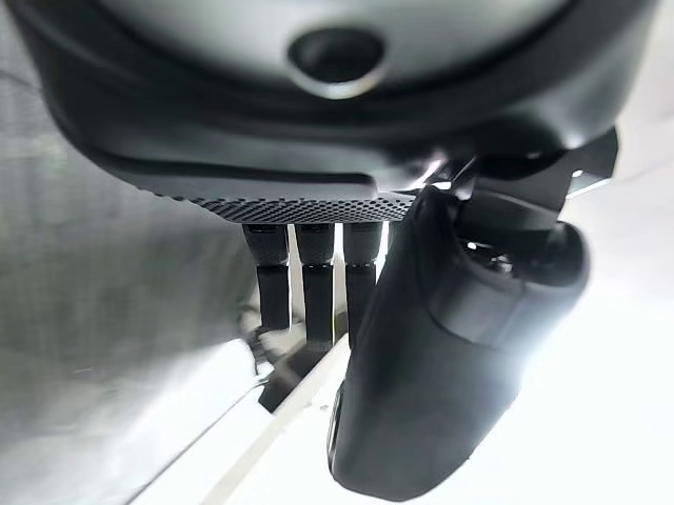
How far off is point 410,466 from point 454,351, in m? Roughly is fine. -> around 0.04 metres
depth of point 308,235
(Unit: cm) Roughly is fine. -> around 15 centimetres
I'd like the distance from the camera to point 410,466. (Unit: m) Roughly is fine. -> around 0.08 metres
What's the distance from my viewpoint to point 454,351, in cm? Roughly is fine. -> around 6 centimetres
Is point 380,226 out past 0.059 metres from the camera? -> yes
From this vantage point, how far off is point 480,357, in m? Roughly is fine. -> around 0.06 metres
